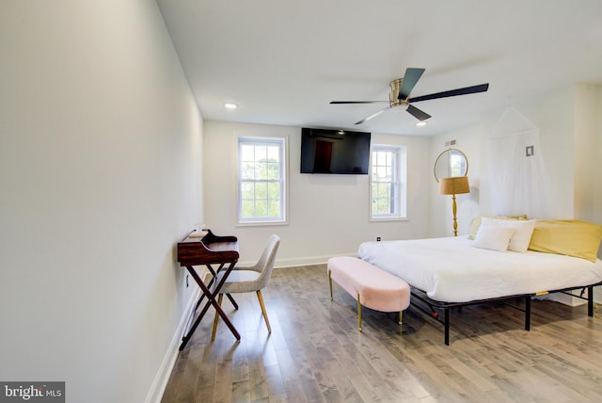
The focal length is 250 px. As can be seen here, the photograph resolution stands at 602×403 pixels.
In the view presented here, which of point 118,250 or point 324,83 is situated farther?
point 324,83

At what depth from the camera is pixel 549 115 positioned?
118 inches

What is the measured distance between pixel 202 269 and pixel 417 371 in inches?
115

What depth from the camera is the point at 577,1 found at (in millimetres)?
1600

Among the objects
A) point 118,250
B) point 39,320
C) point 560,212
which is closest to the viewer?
point 39,320

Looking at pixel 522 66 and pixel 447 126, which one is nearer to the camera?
pixel 522 66

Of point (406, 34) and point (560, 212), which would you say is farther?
point (560, 212)

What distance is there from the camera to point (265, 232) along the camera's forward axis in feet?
14.4

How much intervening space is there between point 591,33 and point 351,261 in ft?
9.17

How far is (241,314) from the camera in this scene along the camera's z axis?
107 inches

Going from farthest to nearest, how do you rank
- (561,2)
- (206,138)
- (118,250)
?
1. (206,138)
2. (561,2)
3. (118,250)

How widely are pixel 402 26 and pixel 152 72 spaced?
1.75 metres

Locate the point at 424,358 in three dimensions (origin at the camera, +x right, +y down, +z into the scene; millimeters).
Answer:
(964, 1221, 1973)

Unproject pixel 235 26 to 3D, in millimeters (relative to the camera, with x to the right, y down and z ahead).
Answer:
(-481, -1284, 1861)

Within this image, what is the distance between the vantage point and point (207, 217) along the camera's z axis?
13.7 ft

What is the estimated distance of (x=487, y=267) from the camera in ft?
7.43

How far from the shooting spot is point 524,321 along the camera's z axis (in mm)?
2545

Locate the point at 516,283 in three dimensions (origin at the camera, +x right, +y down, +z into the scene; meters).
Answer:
(1.95, 0.74, 2.28)

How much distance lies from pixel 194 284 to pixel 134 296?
1.94 metres

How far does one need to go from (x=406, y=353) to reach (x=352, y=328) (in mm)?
543

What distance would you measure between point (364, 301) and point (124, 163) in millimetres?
2128

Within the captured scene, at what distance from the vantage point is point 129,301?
46.9 inches

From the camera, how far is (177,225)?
86.4 inches
